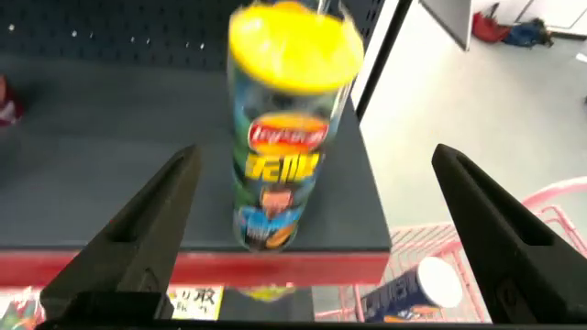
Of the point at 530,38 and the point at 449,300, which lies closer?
the point at 449,300

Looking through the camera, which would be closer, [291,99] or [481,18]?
[291,99]

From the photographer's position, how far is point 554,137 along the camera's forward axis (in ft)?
6.57

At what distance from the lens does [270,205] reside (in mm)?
214

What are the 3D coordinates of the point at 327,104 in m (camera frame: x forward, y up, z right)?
(0.141, 0.030, 0.017)

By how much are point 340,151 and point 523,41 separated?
3.37m

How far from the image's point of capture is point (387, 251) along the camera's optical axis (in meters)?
0.31

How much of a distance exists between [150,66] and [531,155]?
2.22 meters

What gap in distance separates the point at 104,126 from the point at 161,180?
324 mm

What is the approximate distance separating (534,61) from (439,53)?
89.5 centimetres

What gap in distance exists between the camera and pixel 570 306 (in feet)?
0.21

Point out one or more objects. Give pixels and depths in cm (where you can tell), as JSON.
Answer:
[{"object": "pink wire cart", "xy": [447, 236]}, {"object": "blue can", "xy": [414, 289], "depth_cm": 43.2}]

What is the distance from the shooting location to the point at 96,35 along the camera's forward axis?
41.1 cm

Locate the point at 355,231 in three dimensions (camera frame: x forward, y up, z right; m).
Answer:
(0.311, -0.065, 0.065)

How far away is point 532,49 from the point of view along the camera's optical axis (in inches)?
106.79

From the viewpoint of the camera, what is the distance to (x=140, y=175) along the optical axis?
321 millimetres

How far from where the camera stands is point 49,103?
0.37 meters
